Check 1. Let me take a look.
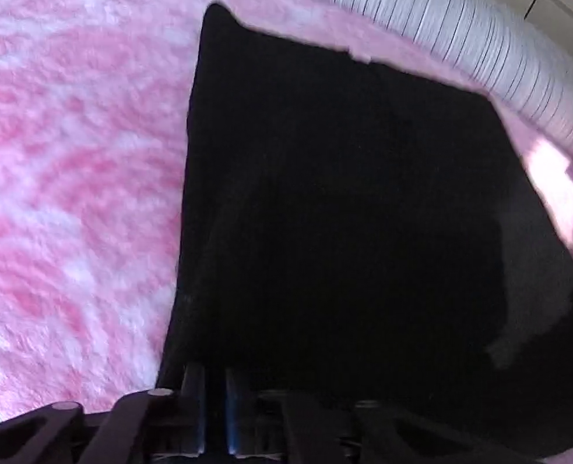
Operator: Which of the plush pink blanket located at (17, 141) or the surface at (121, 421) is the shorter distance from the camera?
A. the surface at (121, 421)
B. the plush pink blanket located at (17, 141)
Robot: A
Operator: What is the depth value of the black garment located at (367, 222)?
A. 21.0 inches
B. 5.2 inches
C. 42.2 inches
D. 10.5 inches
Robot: D
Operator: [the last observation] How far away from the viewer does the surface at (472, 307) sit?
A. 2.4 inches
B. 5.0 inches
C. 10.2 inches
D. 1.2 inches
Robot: C
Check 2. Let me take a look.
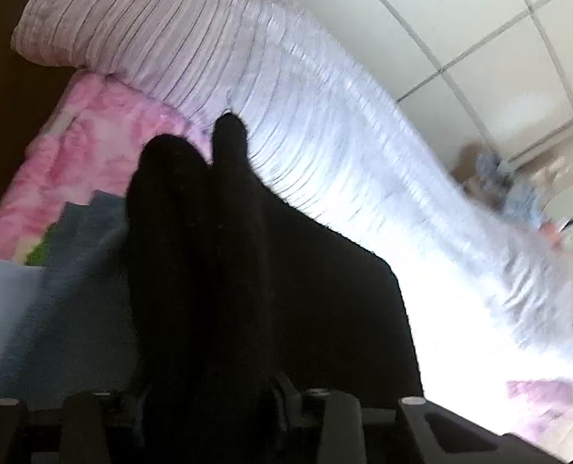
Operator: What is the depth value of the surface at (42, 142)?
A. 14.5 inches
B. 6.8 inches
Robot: A
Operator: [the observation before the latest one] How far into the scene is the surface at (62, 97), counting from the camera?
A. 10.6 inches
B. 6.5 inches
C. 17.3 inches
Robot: A
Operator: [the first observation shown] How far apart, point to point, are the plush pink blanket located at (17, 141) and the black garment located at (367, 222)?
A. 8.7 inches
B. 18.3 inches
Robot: A
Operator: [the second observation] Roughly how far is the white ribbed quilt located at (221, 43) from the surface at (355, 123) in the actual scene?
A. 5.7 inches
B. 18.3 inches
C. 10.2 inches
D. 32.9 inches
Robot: C
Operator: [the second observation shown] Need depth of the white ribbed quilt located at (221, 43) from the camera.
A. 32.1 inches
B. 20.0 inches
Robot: B
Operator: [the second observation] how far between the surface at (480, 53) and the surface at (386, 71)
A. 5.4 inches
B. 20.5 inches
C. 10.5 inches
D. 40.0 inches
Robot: B
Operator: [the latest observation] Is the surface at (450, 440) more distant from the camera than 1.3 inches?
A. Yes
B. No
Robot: A
